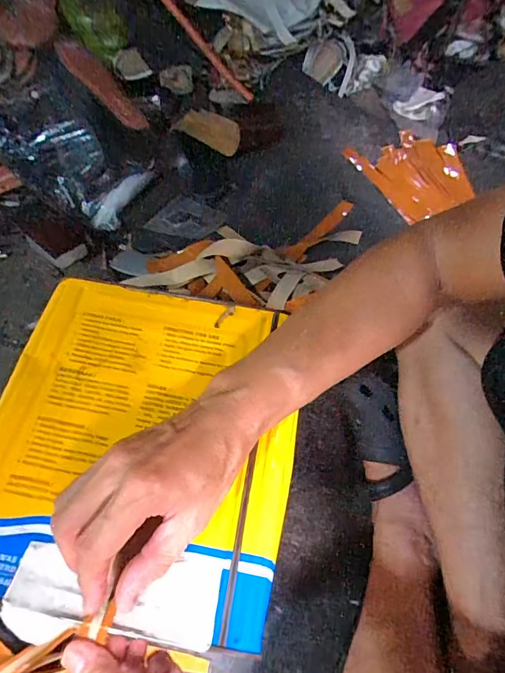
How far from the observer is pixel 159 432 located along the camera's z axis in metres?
0.269

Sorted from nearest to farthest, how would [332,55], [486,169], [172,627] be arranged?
[172,627], [486,169], [332,55]

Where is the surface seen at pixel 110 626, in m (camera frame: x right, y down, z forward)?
(-0.085, 0.174, 0.251)

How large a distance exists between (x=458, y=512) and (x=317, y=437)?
0.555ft

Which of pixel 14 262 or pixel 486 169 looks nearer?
pixel 14 262

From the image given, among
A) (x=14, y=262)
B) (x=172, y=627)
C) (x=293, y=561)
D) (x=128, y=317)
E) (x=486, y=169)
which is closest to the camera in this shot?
(x=172, y=627)

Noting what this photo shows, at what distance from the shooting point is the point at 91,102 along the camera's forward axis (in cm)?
83.0

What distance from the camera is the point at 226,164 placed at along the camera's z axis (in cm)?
94.3

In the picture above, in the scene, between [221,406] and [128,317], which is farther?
[128,317]

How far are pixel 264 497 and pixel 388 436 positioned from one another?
0.813ft

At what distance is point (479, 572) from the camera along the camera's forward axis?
0.401 m

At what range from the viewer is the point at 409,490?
48.7cm

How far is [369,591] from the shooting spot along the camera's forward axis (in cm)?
43.5

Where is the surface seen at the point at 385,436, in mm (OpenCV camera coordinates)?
(157, 119, 506)

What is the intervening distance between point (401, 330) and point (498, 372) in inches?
5.77

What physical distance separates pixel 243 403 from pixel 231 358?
0.078 meters

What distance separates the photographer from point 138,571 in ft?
0.827

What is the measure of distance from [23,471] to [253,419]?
173mm

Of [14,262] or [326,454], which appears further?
[14,262]

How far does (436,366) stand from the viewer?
1.459 ft

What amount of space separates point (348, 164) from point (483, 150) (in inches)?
10.36

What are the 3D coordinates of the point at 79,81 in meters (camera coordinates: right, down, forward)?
(-0.333, -0.490, 0.829)

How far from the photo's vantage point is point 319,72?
98.3 centimetres
